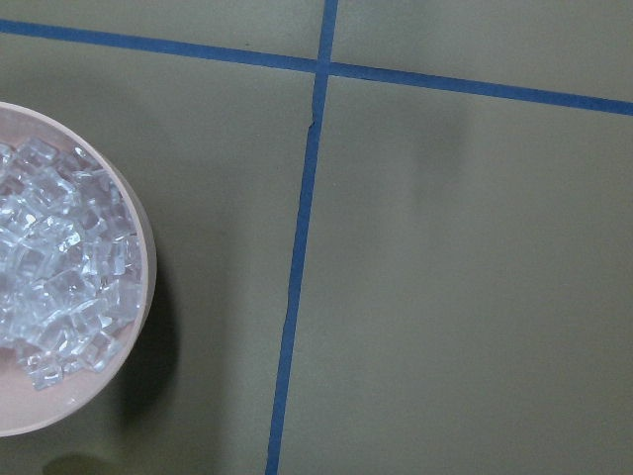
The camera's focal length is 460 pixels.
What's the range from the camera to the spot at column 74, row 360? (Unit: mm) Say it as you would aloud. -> three hundred fourteen millimetres
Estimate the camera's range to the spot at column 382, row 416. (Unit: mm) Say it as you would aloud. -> three hundred seventy-seven millimetres
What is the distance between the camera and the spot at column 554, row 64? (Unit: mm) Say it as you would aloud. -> three hundred sixty-two millimetres
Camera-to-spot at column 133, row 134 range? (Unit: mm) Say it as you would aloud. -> three hundred sixty millimetres
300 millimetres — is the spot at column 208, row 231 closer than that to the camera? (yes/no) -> no
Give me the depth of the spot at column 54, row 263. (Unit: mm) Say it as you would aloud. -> three hundred eight millimetres
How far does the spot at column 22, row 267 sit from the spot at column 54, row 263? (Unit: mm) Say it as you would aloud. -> twenty-one millimetres
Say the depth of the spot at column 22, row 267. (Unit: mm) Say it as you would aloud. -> three hundred six millimetres
